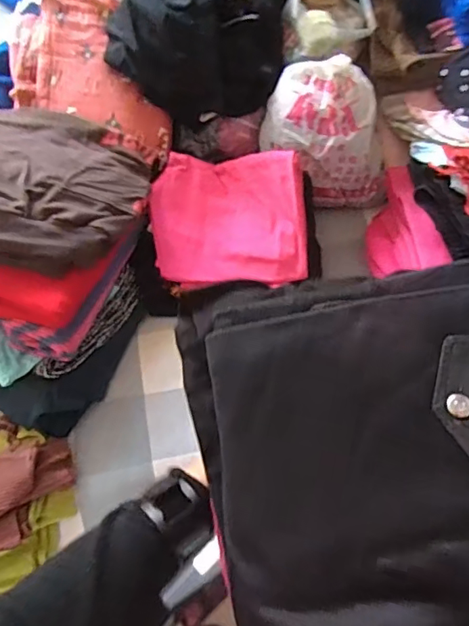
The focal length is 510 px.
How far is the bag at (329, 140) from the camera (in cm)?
83.3
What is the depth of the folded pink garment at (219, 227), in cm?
80.9
